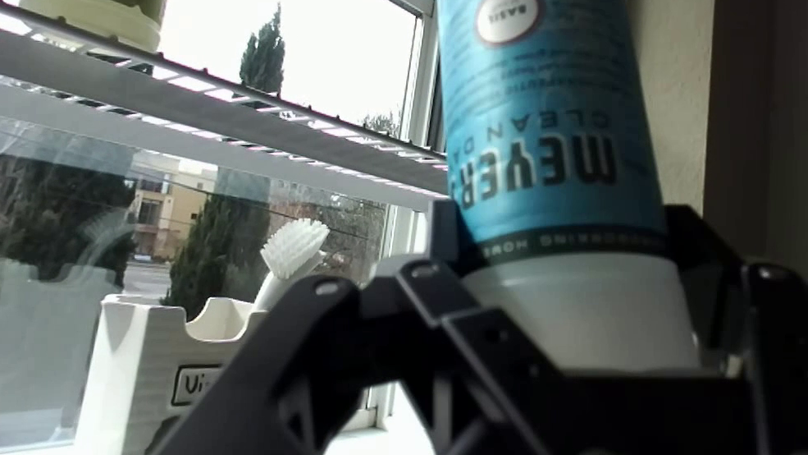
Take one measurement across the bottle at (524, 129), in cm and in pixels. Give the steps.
True span ≈ 5.3 cm
Edges: (447, 145), (644, 106)
Span in the image = sqrt((644 - 447)^2 + (145 - 106)^2) = 201 px
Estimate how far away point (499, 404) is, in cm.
8.1
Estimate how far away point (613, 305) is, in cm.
12.7
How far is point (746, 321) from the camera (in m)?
0.104
